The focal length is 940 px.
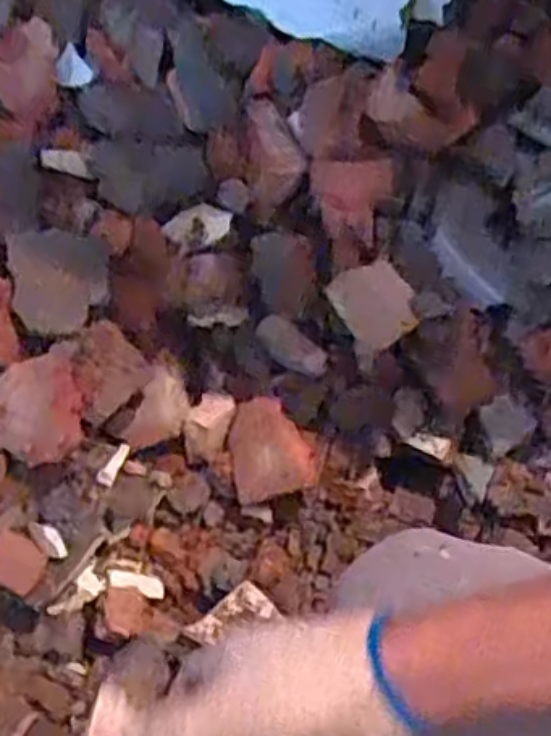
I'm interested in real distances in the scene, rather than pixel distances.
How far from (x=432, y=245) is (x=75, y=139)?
31.5cm

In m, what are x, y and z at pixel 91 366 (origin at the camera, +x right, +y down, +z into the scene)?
(-0.150, 0.001, 0.779)

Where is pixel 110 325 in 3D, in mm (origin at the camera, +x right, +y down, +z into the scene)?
(-136, -32, 795)

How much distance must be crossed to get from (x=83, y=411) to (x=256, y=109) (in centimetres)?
30.7

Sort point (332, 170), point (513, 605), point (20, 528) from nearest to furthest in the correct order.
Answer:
point (513, 605)
point (20, 528)
point (332, 170)

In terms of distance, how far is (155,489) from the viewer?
808mm

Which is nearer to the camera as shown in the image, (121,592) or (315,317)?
(121,592)

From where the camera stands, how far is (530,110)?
846 mm

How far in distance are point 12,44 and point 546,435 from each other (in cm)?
54.7

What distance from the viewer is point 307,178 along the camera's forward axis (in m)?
0.822

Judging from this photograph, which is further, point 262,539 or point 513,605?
point 262,539

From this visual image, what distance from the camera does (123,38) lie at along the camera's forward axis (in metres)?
0.832

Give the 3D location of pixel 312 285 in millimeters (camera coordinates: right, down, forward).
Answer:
(34, -71, 845)

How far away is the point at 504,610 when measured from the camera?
0.417 metres

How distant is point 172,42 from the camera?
0.840m

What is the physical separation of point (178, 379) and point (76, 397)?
0.104 meters

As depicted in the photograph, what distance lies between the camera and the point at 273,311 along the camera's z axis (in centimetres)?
86.0

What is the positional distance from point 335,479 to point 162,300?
0.755 ft

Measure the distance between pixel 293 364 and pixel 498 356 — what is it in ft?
0.604

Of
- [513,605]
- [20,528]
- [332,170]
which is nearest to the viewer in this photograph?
[513,605]

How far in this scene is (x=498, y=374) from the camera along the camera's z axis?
2.716 feet

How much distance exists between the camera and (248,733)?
0.423 metres
